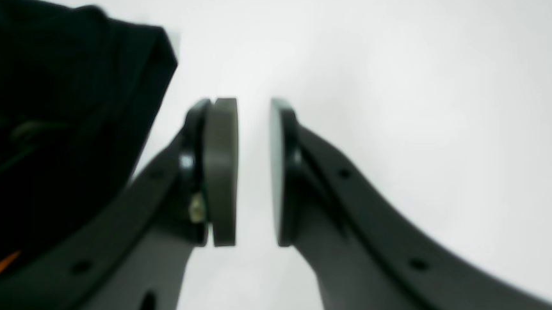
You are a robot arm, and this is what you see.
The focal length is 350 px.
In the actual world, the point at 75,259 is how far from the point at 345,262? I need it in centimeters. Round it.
5cm
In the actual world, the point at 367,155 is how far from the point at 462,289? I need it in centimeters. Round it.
22cm
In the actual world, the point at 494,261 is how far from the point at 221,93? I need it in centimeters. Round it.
23cm
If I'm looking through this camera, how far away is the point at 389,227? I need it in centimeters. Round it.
7cm
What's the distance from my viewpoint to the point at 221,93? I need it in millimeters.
278mm
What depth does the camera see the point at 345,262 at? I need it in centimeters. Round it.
7cm
